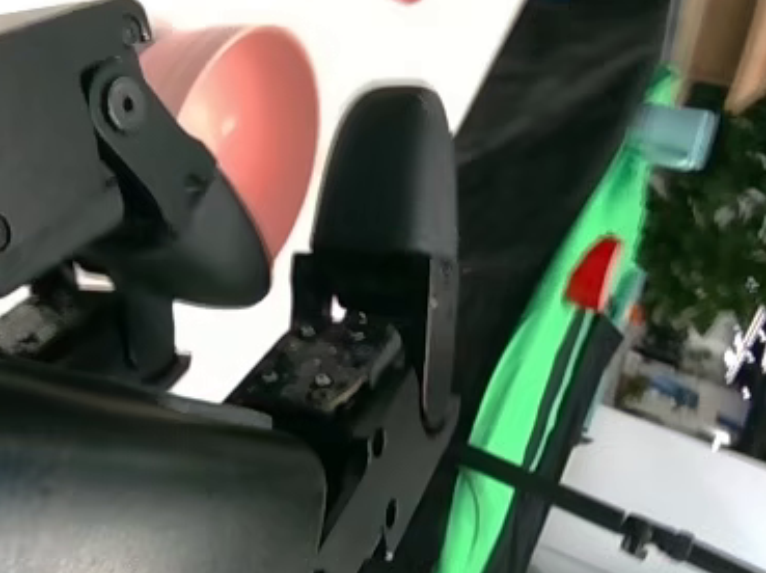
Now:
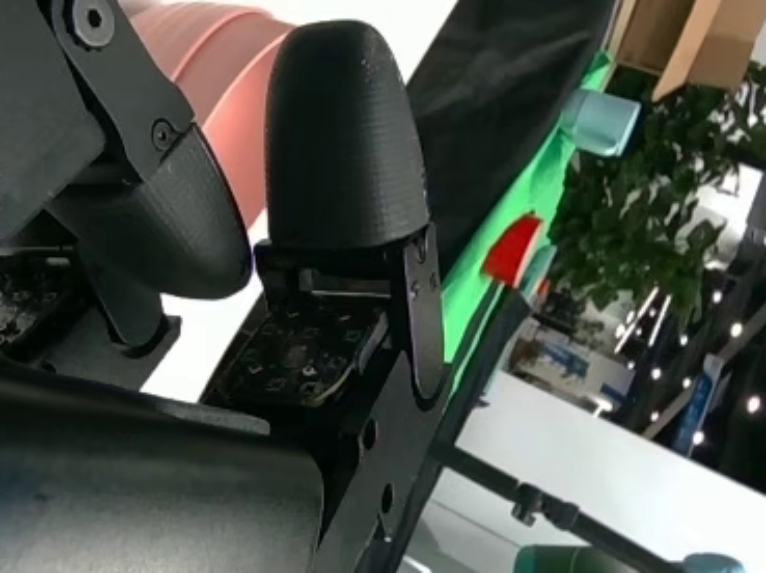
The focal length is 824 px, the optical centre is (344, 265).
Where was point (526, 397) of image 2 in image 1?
[634, 431]
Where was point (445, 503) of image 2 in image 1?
[558, 548]
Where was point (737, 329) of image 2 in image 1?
out of view
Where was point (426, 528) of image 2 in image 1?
out of view
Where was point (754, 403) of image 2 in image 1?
out of view
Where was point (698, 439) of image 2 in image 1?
out of view
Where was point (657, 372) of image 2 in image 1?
out of view
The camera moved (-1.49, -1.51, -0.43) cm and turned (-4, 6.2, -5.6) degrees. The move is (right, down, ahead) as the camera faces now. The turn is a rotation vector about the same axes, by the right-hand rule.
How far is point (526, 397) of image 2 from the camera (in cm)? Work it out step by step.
Same point in image 1: (634, 431)
Lens distortion: small
Without the rotation = (634, 431) rotated by (4, -6.2, 5.6) degrees = (520, 390)
Disparity in y = 390 − 397 = -7 px, too small to triangulate
Depth ≈ 177.3 cm
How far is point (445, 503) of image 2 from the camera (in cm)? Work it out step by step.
Same point in image 1: (558, 548)
Lens distortion: small
Without the rotation = (558, 548) rotated by (4, -6.2, 5.6) degrees = (437, 495)
Disparity in x = 437 − 445 = -8 px, too small to triangulate
Depth ≈ 178.0 cm
